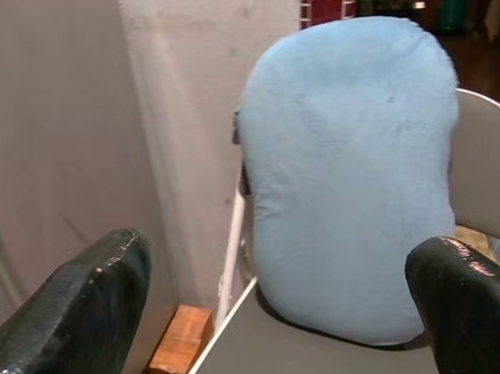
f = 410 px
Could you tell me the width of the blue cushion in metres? 0.269 m.
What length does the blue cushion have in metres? 0.437 m.
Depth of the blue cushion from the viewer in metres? 0.540 m.
